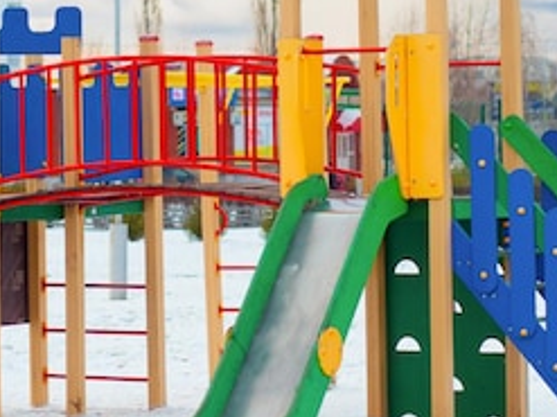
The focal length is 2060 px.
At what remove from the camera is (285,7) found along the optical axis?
1175 cm

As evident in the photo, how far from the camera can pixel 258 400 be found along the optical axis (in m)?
10.6

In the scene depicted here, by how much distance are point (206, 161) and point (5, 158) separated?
4.69ft

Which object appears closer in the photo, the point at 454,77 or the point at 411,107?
the point at 411,107

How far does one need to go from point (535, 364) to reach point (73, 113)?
3.68 metres

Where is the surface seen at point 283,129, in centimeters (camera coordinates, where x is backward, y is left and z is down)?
(-1131, -2, -43)

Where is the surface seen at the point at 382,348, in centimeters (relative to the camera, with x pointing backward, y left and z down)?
(-1258, -63, 85)

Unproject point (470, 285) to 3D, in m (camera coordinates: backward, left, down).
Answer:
(-11.21, -1.03, 0.41)

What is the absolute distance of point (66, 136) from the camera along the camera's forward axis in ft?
43.3

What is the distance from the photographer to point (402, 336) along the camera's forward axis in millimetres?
12548

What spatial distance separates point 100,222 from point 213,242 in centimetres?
2683

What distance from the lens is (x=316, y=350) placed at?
10.5m

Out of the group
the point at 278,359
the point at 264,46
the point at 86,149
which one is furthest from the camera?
the point at 264,46

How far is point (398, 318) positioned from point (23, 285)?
2747 millimetres

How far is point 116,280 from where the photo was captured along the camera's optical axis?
21.8 m

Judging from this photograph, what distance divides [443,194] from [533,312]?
2.63 ft

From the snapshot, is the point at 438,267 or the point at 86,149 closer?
the point at 438,267

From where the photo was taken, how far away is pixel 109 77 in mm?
13267

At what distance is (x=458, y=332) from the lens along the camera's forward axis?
1246 centimetres

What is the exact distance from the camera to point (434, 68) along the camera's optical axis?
11.3m

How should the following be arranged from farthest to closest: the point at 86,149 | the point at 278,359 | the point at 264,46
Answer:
the point at 264,46
the point at 86,149
the point at 278,359

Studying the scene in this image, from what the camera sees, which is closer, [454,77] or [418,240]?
[418,240]

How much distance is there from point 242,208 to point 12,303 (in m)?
29.0
